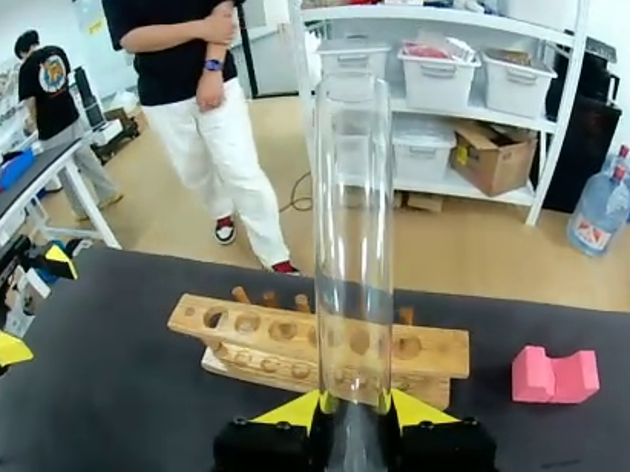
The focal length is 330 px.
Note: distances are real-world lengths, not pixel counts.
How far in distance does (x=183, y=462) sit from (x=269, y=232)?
111.4cm

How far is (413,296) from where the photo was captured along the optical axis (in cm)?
33.7

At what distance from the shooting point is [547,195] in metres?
1.430

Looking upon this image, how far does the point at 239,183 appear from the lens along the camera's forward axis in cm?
118.7

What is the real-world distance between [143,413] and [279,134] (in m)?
2.471

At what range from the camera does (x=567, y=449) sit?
176mm

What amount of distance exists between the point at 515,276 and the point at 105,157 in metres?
3.929

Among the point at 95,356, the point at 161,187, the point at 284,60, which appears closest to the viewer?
the point at 95,356

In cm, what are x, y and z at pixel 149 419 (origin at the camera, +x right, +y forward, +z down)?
(-18.3, 26.8, 18.1)

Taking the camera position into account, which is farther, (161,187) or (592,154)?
(161,187)

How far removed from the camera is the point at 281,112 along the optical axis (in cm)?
291.7

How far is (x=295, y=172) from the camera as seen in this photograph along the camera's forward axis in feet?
6.726

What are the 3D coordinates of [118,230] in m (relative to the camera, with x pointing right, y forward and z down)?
(-1.395, 1.993, -0.080)

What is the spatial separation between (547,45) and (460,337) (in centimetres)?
178.4

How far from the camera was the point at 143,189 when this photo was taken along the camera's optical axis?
2.329 metres

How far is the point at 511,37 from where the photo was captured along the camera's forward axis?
1.222 meters

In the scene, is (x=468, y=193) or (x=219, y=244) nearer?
(x=468, y=193)

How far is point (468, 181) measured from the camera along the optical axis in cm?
145.9

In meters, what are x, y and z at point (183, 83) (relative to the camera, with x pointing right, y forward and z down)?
(-0.463, 0.957, -0.526)

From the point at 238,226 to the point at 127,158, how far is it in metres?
2.073

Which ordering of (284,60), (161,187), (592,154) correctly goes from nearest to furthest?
(592,154)
(161,187)
(284,60)

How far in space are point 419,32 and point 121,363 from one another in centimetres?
126.1

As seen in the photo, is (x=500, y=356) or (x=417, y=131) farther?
(x=417, y=131)
